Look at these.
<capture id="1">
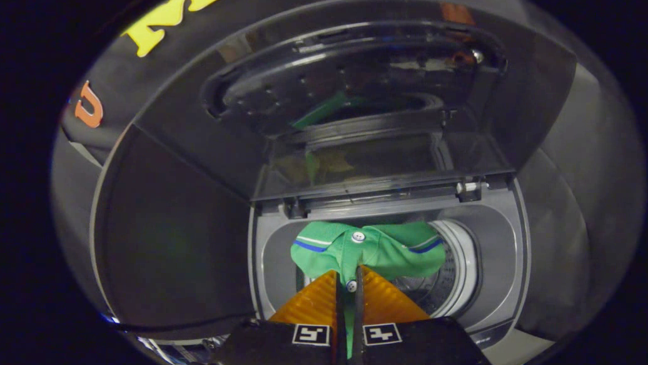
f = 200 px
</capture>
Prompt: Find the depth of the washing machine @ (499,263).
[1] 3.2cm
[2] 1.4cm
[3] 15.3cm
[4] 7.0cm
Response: 3

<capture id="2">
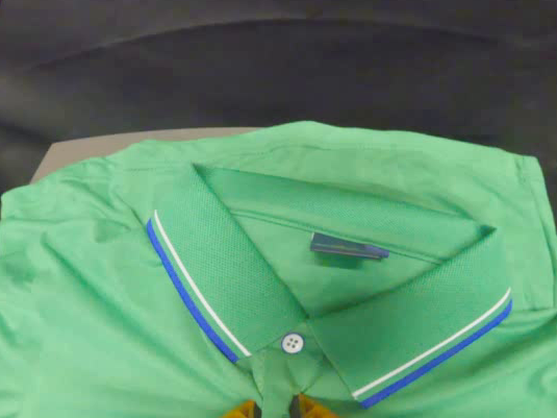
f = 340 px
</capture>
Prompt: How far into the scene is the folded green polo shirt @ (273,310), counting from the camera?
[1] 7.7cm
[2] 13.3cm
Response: 2

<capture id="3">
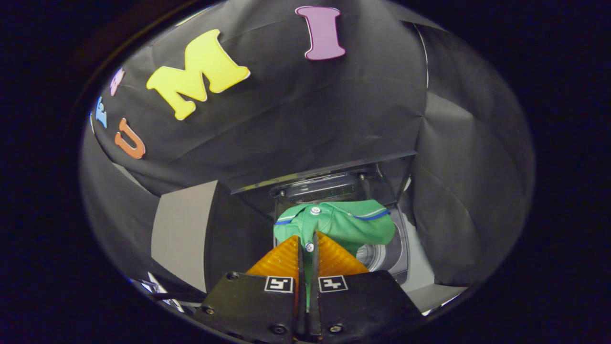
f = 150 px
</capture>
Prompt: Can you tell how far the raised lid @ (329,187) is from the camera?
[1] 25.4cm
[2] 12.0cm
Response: 1

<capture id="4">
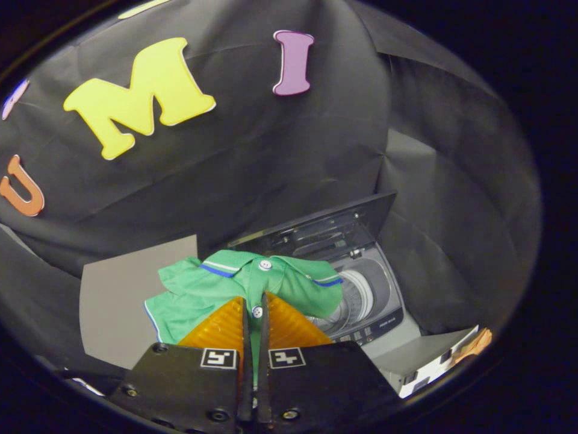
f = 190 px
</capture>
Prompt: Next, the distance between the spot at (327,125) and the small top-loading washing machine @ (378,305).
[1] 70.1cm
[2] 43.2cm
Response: 1

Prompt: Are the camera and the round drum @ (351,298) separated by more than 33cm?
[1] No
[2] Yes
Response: 2

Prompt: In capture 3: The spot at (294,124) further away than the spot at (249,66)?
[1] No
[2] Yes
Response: 2

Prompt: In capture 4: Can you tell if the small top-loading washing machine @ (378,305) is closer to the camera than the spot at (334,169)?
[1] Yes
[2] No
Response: 1

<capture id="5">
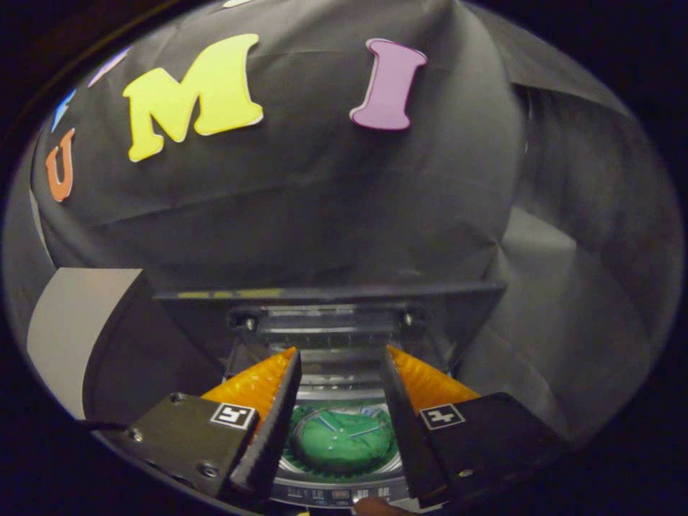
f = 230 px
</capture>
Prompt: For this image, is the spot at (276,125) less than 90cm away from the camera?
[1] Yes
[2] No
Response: 1

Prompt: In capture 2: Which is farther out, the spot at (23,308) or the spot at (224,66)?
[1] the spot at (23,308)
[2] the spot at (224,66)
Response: 2

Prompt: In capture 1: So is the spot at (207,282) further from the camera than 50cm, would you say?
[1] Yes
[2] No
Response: 2

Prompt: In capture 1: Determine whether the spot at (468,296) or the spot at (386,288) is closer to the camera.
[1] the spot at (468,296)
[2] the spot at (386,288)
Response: 2

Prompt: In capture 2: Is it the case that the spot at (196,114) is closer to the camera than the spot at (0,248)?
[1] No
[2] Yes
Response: 1

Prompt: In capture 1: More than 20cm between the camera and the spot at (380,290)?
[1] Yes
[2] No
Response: 2

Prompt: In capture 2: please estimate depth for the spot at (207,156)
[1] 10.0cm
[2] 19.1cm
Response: 2

